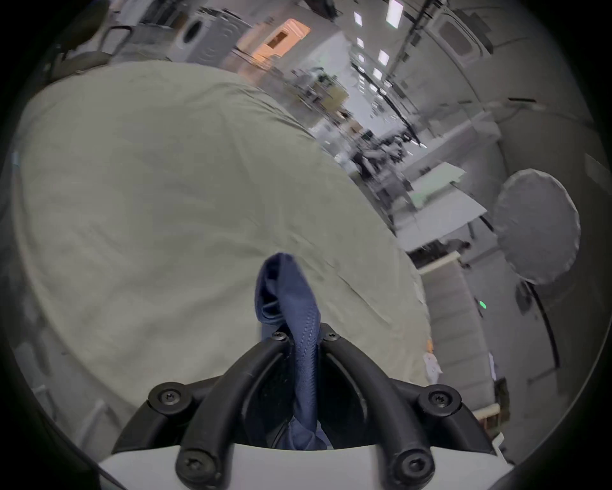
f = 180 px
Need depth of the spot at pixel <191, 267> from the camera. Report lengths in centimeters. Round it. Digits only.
21

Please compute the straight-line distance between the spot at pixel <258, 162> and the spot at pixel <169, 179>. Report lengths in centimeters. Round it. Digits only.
25

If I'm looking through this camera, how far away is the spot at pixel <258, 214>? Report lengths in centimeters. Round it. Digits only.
34

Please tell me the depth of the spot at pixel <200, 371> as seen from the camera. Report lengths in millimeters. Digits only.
151

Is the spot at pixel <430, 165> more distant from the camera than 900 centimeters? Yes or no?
no

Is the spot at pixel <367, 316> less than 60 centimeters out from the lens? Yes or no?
yes

